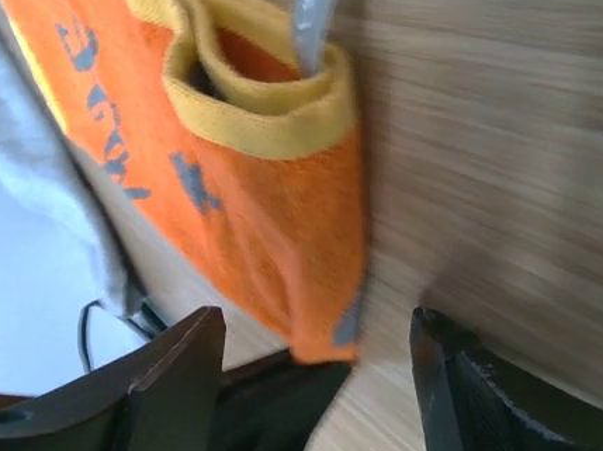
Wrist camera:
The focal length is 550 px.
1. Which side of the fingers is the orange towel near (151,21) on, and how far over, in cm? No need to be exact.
5 cm to the left
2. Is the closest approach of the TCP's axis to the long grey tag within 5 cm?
No
